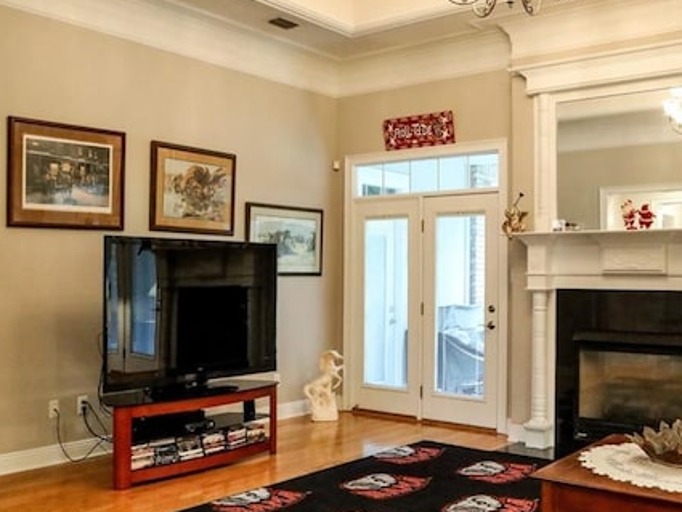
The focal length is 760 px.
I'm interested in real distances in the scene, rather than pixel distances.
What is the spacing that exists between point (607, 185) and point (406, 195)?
5.76ft

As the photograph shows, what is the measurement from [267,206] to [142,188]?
47.6 inches

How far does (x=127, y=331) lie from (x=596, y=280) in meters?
3.11

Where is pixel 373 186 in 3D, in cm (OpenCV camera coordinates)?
(28, -61, 665)

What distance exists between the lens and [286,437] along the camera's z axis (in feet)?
18.2

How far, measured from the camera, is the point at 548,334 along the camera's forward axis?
17.8 ft

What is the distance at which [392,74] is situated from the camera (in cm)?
648

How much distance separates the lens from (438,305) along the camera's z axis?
6194 millimetres

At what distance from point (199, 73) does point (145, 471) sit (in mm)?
2891

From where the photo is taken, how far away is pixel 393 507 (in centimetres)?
385

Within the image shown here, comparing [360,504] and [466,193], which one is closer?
[360,504]

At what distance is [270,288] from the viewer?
526cm

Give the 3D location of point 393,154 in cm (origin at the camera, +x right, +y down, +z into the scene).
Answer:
(45, -87, 644)

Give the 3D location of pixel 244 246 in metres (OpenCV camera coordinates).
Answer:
(-0.64, -0.07, 5.06)

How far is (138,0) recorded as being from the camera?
16.7ft

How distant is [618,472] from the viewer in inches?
115

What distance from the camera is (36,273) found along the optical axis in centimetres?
463

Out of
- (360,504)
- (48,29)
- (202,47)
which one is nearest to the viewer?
(360,504)

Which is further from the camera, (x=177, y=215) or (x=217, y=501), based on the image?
(x=177, y=215)

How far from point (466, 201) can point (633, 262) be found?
1474mm

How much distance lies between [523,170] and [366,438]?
229cm

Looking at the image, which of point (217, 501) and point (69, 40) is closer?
point (217, 501)

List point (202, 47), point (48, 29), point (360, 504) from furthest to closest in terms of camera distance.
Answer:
point (202, 47) > point (48, 29) > point (360, 504)
